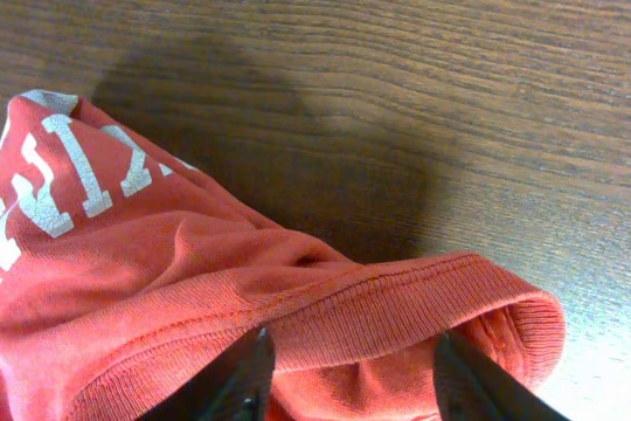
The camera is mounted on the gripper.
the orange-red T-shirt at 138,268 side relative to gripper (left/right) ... Left.
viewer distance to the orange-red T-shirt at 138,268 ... 4.6 inches.
